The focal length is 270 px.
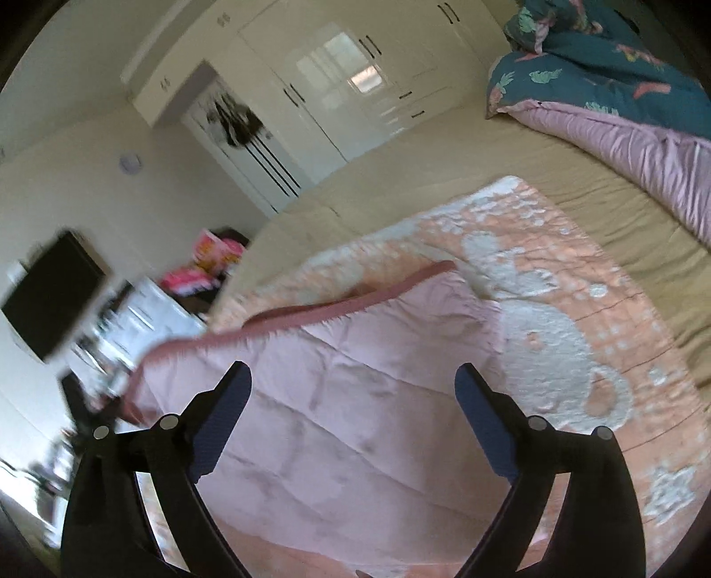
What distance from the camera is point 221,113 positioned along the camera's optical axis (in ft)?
7.724

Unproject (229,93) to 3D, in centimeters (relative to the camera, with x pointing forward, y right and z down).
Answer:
(218.8, -138.9, -220.3)

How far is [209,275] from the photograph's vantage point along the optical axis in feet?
5.870

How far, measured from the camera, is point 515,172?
0.498 meters

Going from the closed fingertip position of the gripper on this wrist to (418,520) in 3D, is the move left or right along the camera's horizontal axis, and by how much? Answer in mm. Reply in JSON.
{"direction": "right", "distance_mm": 56}

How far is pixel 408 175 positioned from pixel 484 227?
1.568 ft

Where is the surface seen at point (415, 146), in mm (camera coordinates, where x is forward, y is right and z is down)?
(1024, 260, -620)

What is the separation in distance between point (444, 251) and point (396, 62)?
7.261 feet

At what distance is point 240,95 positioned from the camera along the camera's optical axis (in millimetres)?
1868

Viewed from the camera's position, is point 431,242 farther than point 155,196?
No

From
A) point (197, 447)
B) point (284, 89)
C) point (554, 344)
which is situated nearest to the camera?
point (197, 447)

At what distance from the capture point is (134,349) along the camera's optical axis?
116.6cm

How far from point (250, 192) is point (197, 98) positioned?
4.917 feet

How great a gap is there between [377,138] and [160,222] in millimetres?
2094

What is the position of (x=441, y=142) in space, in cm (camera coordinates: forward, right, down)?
(89.2, 33.4, -57.2)

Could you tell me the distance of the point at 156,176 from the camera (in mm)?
1968

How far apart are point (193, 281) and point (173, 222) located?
87.1cm

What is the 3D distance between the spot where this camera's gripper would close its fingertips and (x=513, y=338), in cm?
23.8

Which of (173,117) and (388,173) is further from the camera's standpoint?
(173,117)

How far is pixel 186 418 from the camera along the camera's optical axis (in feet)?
0.230

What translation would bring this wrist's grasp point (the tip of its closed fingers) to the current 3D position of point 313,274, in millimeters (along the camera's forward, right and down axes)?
(535, -102, -79)

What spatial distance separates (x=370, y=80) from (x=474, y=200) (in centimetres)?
205.7

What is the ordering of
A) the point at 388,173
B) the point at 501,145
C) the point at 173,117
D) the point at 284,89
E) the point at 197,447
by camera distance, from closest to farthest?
1. the point at 197,447
2. the point at 501,145
3. the point at 388,173
4. the point at 284,89
5. the point at 173,117

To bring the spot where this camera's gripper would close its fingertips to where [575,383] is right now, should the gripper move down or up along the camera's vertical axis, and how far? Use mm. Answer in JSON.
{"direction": "down", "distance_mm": 55}

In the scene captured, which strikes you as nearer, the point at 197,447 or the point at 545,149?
the point at 197,447

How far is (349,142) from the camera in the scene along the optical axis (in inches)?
87.25

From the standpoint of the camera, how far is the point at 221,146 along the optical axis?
268.2 cm
